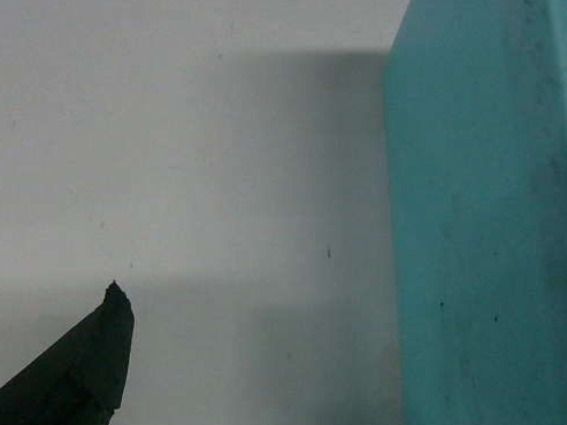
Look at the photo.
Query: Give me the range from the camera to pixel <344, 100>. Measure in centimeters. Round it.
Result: 18 centimeters
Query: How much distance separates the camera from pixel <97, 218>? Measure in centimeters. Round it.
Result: 16 centimeters
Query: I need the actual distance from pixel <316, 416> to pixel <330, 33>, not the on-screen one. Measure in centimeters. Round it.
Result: 14 centimeters
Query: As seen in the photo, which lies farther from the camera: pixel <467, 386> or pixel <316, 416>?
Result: pixel <316, 416>
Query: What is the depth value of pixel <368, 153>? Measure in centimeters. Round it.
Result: 18 centimeters
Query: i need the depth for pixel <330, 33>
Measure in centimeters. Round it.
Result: 19 centimeters
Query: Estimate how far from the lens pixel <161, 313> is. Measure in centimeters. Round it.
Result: 16 centimeters
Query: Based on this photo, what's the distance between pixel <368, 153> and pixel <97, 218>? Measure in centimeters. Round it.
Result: 10 centimeters
